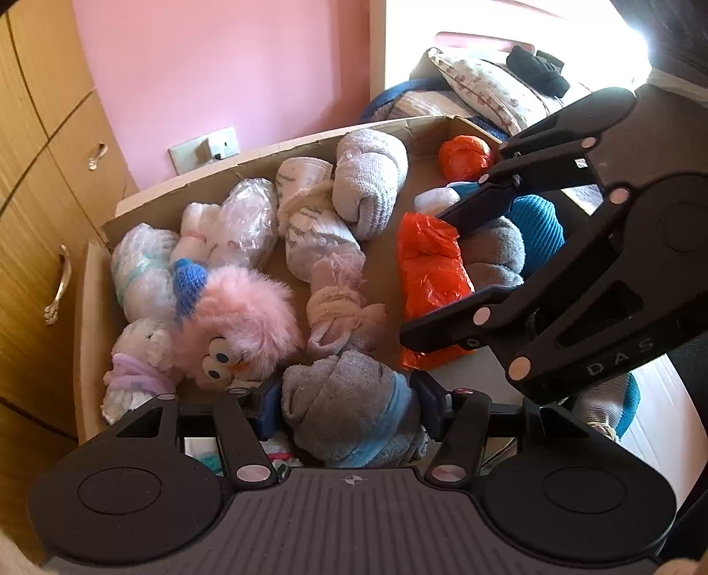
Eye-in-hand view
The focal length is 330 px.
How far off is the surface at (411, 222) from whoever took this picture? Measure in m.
The surface at (411, 222) has a depth from the camera of 0.162 meters.
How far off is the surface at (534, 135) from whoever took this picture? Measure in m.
The surface at (534, 135) has a depth from the camera of 0.134 meters.
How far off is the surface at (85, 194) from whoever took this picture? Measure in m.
The surface at (85, 194) has a depth from the camera of 0.381 meters.
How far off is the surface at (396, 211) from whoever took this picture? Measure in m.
The surface at (396, 211) has a depth from the camera of 0.238 meters.
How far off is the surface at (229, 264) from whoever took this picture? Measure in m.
The surface at (229, 264) has a depth from the camera of 0.182 meters.
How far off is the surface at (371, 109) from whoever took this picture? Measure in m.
The surface at (371, 109) has a depth from the camera of 0.725 meters.
